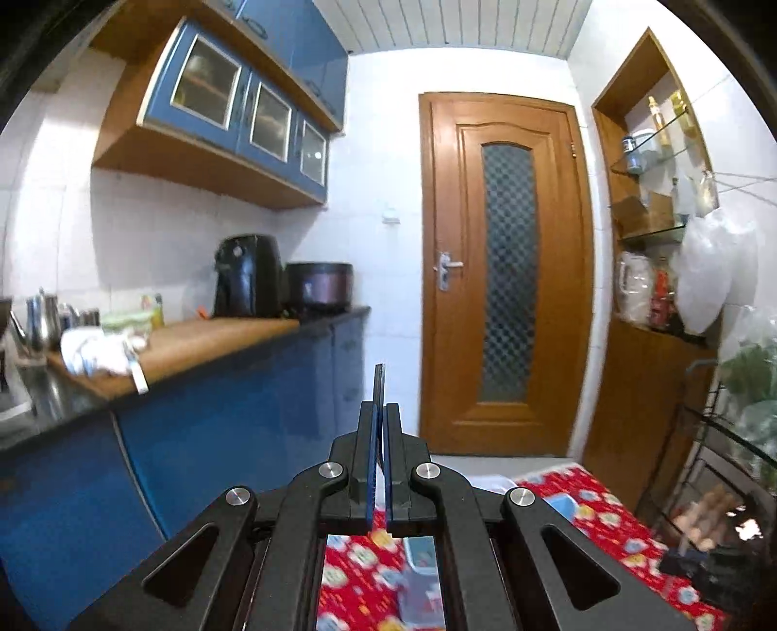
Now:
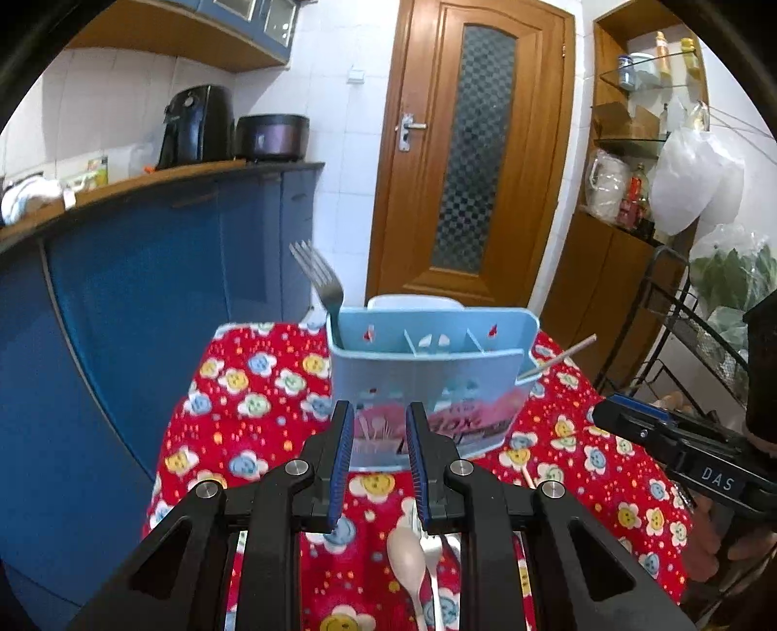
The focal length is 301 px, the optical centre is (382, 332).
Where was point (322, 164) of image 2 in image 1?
[367, 309]
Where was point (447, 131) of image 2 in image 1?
[482, 264]
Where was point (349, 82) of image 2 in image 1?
[385, 221]
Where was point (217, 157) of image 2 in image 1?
[269, 310]
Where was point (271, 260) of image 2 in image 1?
[326, 410]
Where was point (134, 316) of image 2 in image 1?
[203, 474]
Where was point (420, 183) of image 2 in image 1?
[462, 321]
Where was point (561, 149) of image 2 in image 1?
[589, 258]
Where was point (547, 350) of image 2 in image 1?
[591, 493]
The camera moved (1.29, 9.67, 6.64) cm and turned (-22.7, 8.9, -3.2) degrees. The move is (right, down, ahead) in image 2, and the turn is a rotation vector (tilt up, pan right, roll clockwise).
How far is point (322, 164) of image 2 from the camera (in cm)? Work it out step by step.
Match in image 1: (367, 309)
Lens distortion: too large to triangulate
Depth ≈ 120.8 cm
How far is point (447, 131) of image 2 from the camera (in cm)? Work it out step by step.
Match in image 1: (482, 264)
Lens distortion: too large to triangulate
Depth ≈ 108.2 cm
